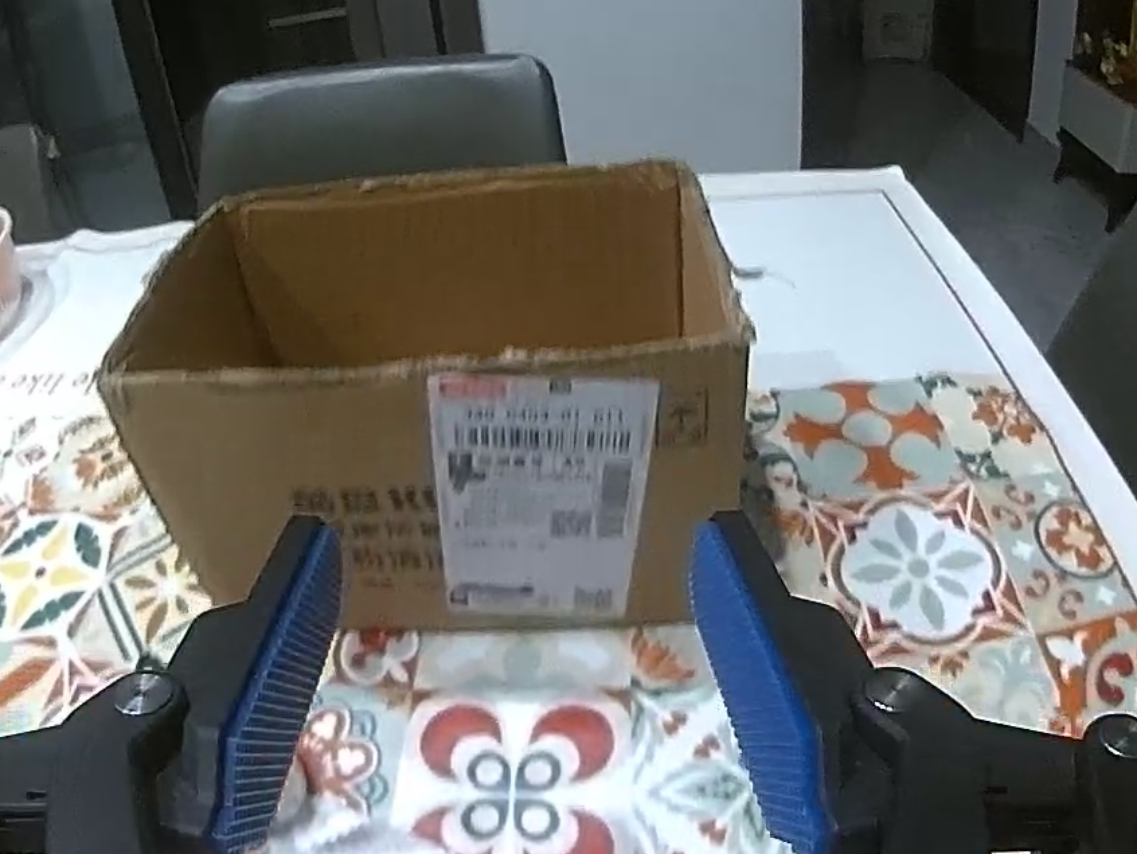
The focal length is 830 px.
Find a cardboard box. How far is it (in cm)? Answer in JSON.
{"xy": [422, 410], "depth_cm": 26.9}
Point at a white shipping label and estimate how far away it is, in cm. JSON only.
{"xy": [543, 491], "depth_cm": 28.9}
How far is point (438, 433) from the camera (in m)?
0.275
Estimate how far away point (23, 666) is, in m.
0.339
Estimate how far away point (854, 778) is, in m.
0.068
